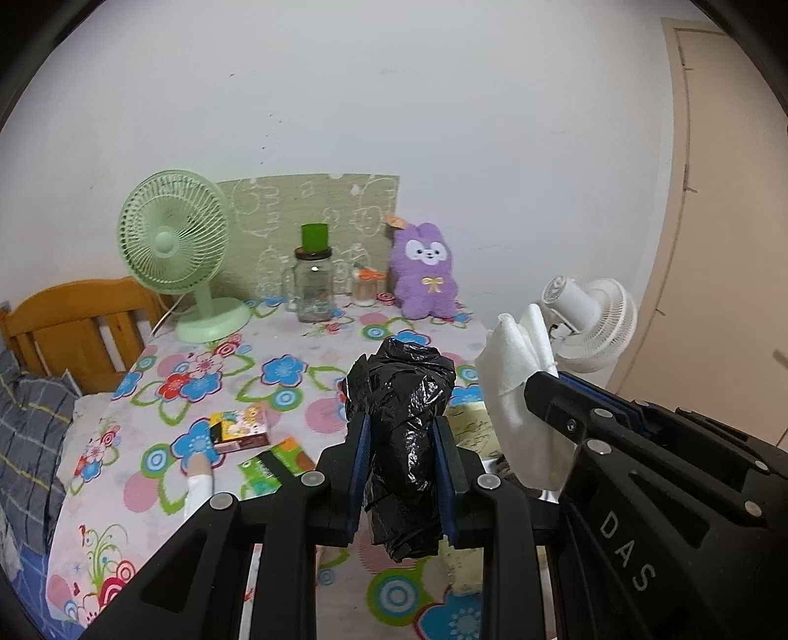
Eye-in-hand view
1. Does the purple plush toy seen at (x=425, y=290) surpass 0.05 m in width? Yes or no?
Yes
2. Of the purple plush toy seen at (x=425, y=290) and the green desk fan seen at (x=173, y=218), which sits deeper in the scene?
The purple plush toy
